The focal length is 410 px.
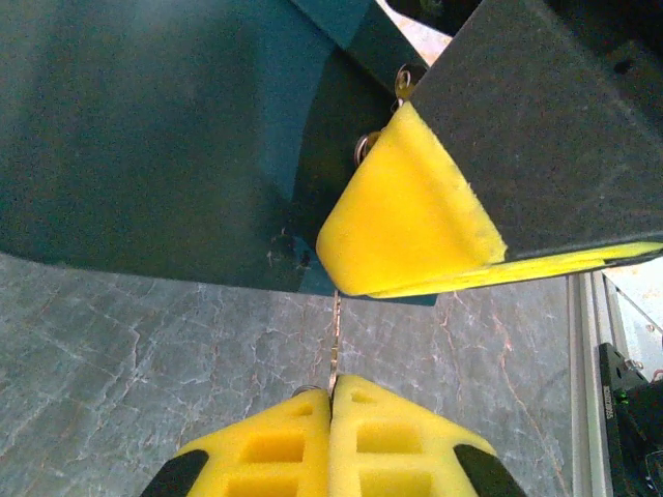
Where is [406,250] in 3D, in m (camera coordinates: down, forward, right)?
(0.000, 0.082, 0.016)

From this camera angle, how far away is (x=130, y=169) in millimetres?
68

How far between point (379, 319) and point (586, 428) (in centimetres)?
22.8

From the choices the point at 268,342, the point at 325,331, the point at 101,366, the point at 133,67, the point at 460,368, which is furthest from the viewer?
the point at 460,368

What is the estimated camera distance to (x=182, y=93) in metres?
0.070

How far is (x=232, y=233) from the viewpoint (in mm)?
88

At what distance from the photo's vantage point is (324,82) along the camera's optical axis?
3.61 inches

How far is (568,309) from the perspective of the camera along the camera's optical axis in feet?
1.579

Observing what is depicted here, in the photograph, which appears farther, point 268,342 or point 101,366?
point 268,342

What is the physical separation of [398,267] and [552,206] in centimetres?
3.0

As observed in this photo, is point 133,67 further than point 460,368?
No

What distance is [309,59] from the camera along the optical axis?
8.7 centimetres

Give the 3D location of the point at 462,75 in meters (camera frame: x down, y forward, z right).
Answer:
(-0.034, 0.078, 0.026)

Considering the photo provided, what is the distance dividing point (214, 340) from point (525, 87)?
0.176m

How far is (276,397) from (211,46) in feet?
0.567

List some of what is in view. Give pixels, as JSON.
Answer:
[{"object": "key", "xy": [336, 342]}, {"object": "padlock", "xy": [363, 149]}]

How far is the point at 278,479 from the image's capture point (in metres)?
0.059

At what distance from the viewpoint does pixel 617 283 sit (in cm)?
64.1
